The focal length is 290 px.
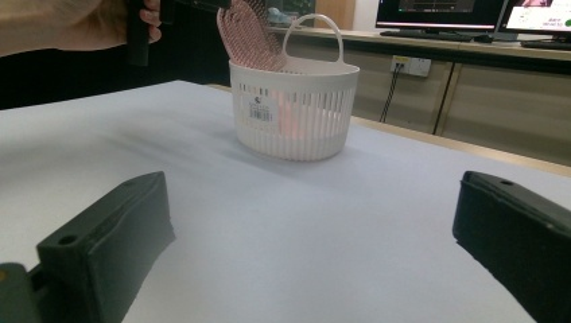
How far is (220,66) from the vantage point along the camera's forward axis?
4.707ft

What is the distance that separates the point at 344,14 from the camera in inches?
150.02

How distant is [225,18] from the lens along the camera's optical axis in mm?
357

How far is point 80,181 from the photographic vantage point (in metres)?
0.29

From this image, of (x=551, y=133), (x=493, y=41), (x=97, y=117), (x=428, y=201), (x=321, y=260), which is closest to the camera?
(x=321, y=260)

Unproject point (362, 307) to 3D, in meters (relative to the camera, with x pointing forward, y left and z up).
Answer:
(0.176, -0.047, -0.089)

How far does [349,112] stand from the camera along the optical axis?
0.34 m

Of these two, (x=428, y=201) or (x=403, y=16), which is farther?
(x=403, y=16)

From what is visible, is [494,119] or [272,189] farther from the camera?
[494,119]

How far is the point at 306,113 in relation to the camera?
1.024ft

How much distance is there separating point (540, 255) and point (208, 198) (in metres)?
0.25

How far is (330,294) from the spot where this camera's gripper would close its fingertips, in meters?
0.11

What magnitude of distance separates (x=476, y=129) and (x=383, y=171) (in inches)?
50.45

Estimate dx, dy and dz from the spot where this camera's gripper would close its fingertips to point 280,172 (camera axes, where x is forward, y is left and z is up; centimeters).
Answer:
(20.7, 1.3, -0.7)

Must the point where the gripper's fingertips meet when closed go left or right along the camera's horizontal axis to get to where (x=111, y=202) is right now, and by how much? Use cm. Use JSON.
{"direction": "left", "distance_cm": 5.0}

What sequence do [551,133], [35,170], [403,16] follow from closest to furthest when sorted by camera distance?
[35,170] → [551,133] → [403,16]

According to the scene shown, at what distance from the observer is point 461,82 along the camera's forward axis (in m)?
1.30

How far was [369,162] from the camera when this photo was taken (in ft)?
1.14

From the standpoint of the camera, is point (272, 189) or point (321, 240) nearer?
point (321, 240)

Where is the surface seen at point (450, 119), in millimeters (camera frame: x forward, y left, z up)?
(1384, -786, 198)

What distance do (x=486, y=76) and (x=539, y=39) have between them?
0.36 m

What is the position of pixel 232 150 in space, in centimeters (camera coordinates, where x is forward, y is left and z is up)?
(36.6, 6.6, 1.3)

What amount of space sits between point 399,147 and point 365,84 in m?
1.23

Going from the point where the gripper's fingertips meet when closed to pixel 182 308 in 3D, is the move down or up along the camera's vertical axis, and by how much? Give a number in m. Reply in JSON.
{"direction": "down", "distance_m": 0.081}

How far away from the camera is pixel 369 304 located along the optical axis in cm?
17.8

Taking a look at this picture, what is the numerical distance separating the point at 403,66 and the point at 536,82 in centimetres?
51.2

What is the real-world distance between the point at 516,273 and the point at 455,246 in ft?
0.59
